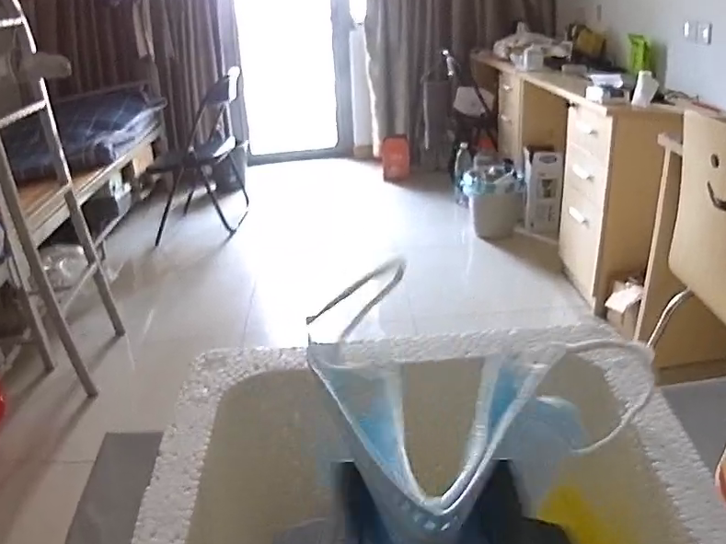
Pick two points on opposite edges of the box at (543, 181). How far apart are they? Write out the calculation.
Actual size ≈ 38.7 cm
Edge pixels: (542, 235), (544, 149)
Size in the image = √((544 - 542)² + (235 - 149)²) = 86 px
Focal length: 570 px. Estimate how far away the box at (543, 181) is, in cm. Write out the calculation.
Distance from the camera = focal length · actual size / size in the image = 570 · 38.7 / 86 = 256.5 cm
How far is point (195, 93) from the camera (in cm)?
303.4
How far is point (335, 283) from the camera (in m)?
2.178
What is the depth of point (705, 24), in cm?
173.5
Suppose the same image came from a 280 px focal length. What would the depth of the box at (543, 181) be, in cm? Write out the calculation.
Distance from the camera = focal length · actual size / size in the image = 280 · 38.7 / 86 = 126.0 cm
